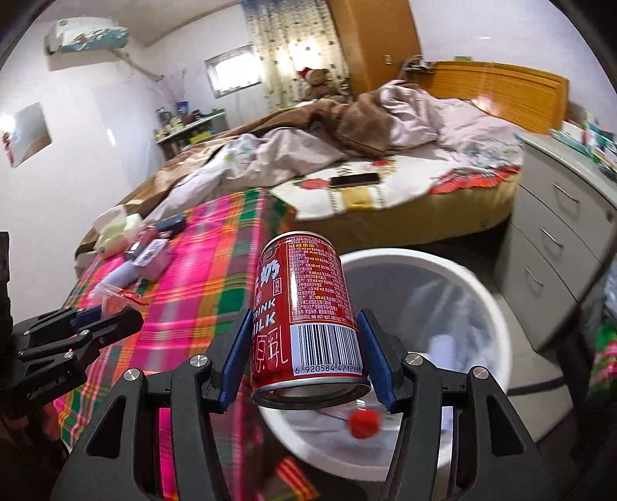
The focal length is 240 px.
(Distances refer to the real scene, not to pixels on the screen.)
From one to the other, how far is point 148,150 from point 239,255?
237.1 cm

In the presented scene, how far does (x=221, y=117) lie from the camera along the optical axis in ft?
7.172

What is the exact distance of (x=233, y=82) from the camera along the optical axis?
2.053 meters

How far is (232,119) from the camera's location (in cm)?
230.1

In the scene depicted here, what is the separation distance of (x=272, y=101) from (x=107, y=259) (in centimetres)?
234.4

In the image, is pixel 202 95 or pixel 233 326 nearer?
pixel 233 326

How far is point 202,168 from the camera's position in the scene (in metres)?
0.713

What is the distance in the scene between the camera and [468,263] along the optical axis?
0.809m

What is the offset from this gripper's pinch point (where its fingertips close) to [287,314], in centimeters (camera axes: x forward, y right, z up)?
(-3.6, -0.7, 1.3)

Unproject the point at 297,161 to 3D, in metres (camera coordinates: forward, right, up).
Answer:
(0.778, -0.015, 0.329)

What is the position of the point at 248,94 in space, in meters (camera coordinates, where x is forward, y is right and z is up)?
(2.141, -0.593, 1.793)

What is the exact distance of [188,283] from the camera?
31.7 centimetres

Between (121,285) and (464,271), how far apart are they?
52.7 centimetres

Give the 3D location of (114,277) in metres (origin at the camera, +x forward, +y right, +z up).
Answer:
(0.341, -0.348, -0.039)

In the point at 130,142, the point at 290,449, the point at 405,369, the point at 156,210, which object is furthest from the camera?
the point at 130,142

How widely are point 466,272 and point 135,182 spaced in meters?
2.365

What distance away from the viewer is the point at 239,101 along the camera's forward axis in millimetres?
2187

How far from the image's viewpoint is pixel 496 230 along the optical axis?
63.5 centimetres

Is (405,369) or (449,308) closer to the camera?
(405,369)

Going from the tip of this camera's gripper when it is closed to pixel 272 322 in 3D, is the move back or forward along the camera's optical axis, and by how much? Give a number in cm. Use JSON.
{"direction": "back", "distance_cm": 3.6}

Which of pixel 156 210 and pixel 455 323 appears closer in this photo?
pixel 455 323

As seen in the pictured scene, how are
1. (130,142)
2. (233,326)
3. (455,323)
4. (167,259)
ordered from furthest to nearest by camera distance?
(130,142)
(167,259)
(455,323)
(233,326)

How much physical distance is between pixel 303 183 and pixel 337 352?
0.713 meters

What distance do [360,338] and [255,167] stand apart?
735 mm

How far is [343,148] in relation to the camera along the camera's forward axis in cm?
80.6

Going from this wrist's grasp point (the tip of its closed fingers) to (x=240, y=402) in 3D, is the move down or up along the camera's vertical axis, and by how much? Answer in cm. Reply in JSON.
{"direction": "down", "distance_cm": 9.7}

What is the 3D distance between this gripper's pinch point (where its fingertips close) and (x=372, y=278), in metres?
0.168
